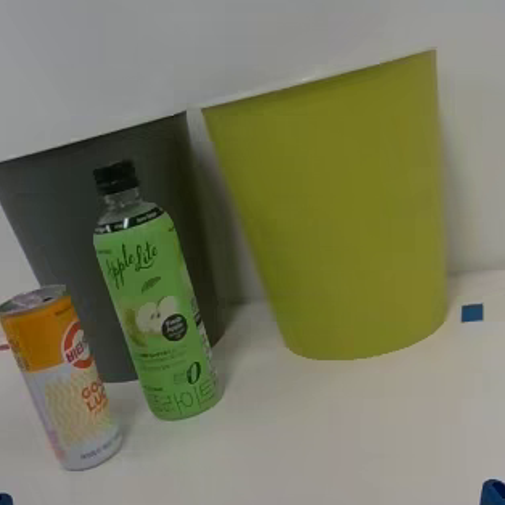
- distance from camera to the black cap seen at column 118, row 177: 459 millimetres
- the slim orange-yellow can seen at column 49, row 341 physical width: 49 millimetres
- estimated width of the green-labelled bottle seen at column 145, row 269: 62 millimetres
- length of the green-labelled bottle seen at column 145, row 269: 203 millimetres
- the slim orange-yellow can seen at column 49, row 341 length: 138 millimetres
